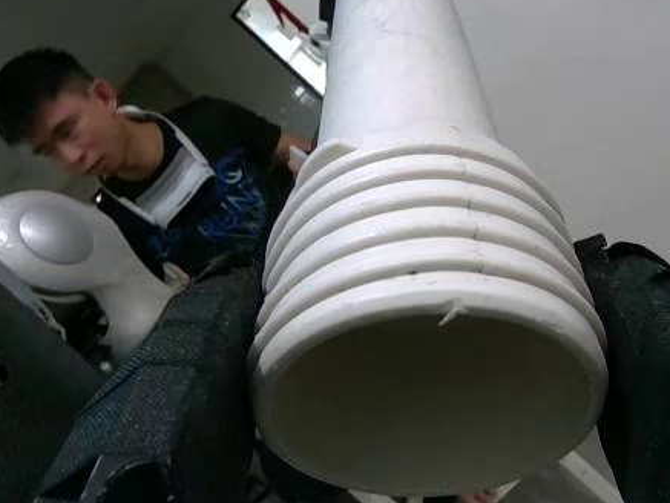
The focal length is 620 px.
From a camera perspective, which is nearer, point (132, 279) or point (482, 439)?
point (482, 439)

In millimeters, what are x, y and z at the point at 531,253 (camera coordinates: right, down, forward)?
(23, 0, 72)

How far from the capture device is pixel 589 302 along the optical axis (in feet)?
0.25

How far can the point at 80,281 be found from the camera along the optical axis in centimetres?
32.5

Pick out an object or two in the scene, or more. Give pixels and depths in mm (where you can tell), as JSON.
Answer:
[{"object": "leg", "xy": [428, 374]}, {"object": "person", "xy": [140, 167], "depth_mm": 1039}]

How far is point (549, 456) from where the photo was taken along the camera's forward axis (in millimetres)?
87

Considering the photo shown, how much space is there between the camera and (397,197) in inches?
2.89

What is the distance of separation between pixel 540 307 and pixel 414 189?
0.78 inches

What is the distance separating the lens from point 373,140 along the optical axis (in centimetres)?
8.2

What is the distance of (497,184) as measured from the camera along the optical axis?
0.08 meters

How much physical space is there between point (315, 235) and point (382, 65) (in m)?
0.05

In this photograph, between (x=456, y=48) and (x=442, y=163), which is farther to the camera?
(x=456, y=48)

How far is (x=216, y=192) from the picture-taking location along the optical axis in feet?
3.60

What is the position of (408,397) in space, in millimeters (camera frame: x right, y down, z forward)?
(10, 20, 88)

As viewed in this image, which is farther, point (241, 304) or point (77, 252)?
point (77, 252)

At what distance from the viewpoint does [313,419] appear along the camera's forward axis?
84 millimetres

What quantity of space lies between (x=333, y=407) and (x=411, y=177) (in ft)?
0.11
